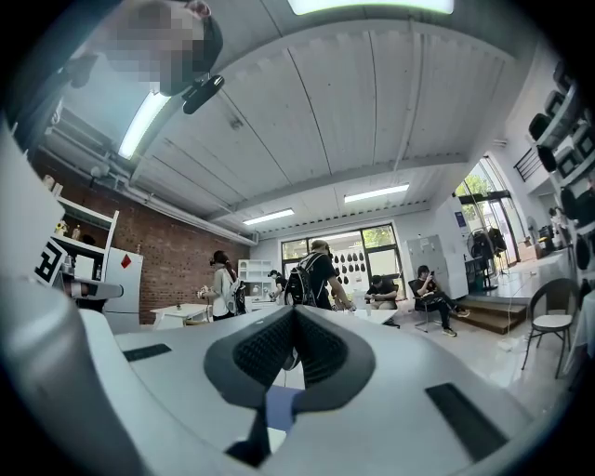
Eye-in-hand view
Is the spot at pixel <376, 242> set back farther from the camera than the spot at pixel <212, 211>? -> yes
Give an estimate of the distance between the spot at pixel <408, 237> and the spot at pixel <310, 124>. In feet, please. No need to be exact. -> Around 12 feet, point to point.
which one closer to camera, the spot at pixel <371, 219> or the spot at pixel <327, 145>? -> The spot at pixel <327, 145>.
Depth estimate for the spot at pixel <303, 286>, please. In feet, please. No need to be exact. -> Approximately 4 feet.
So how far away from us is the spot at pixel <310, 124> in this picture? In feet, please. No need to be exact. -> Depth: 5 feet.
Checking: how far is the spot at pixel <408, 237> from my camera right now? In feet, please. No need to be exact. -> Somewhere near 11 feet.
